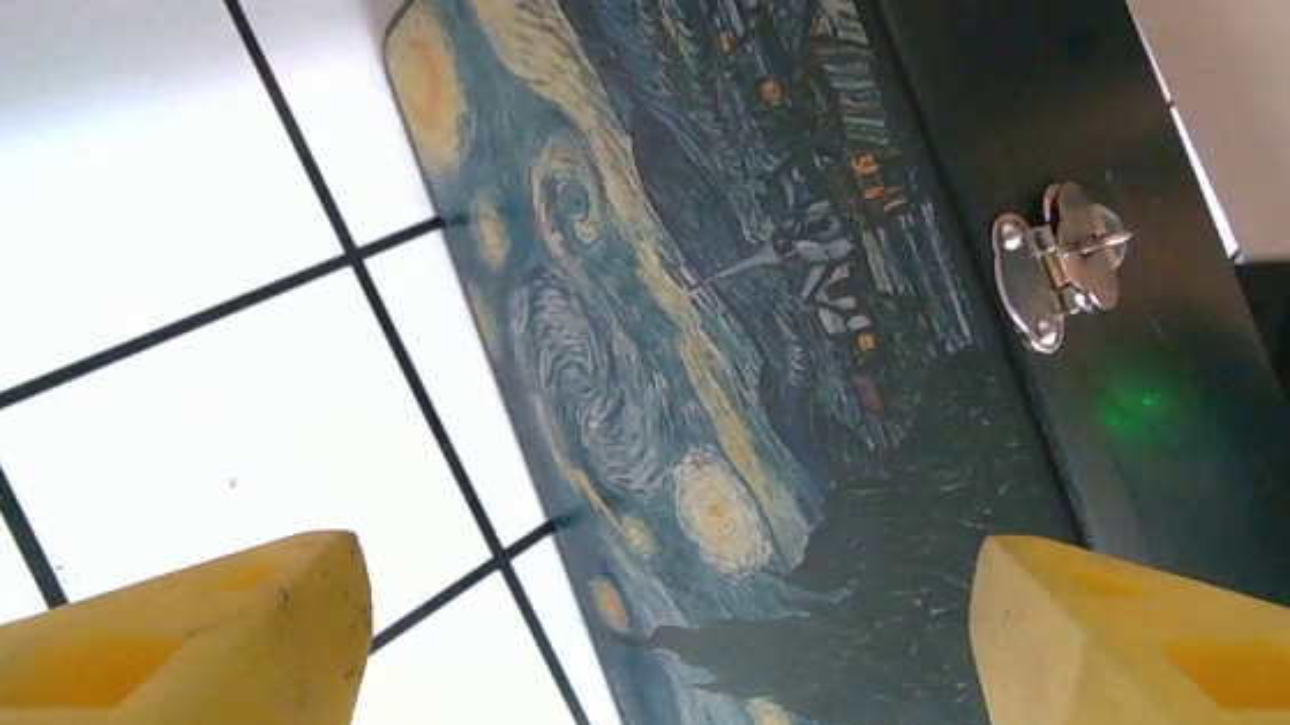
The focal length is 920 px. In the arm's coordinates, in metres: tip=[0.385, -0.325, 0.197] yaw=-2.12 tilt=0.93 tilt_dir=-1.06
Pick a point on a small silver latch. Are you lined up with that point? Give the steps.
Small silver latch: pixel (1060, 264)
Where the gripper would land if lowered vertically: (286, 555)
Offset right in the picture ≈ 0.080 m
Offset up in the picture ≈ 0.048 m
Picture right, in the arm's axes = (cos(yaw), sin(yaw)) = (cos(-2.12), sin(-2.12)) = (-0.522, -0.853)
Picture up, in the arm's axes = (-sin(yaw), cos(yaw)) = (0.853, -0.522)
Move = offset right × picture right + offset up × picture up = 0.080 × (-0.522, -0.853) + 0.048 × (0.853, -0.522) = (-0.001, -0.093) m
Goal = tip + move = (0.385, -0.325) + (-0.001, -0.093) = (0.384, -0.418) m
Length of the move = √((-0.001)² + (-0.093)²) = 0.093 m
Lined up (within 0.02 m)? 0.093 ≥ 0.02, so no
